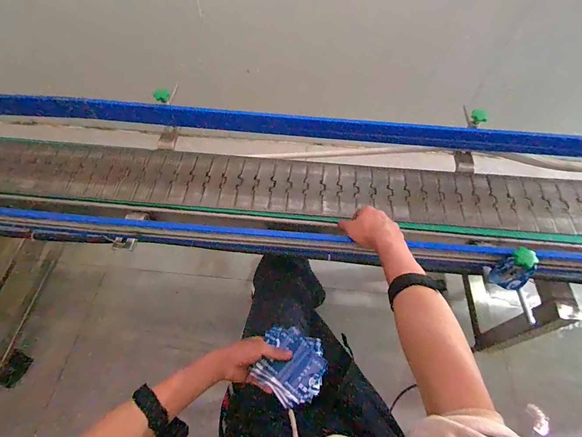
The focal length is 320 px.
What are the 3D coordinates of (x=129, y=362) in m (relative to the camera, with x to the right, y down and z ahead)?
(-0.680, 0.606, 1.336)

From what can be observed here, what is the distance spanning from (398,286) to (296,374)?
0.835 feet

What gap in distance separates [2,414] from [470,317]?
1.786 m

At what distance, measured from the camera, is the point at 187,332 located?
1424mm

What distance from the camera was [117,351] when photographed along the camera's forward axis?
4.429 feet

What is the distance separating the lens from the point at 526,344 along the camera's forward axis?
1314 millimetres

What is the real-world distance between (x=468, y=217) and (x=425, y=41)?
106.6cm

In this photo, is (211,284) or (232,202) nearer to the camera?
(232,202)

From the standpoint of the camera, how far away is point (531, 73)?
1324 mm

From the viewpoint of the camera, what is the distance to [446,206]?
2.323 feet

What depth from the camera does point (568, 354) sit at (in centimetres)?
124.9

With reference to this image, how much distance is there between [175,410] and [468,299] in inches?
45.23

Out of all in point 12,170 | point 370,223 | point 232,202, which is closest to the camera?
point 370,223

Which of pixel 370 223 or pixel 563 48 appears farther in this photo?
pixel 563 48

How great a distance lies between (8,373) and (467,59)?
7.455 ft

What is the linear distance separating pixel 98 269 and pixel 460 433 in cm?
155.5

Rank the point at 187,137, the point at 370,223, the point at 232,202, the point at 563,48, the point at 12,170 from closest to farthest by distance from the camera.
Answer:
the point at 370,223
the point at 232,202
the point at 12,170
the point at 563,48
the point at 187,137

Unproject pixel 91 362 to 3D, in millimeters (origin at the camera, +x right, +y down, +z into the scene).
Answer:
(-827, 598, 1318)

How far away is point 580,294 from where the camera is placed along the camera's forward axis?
1.539 m

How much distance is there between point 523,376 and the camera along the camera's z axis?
1.298 meters

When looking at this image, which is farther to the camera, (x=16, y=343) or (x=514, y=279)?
(x=16, y=343)

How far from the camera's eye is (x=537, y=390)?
1249mm

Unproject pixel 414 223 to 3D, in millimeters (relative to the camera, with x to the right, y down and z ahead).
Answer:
(267, 11, 687)
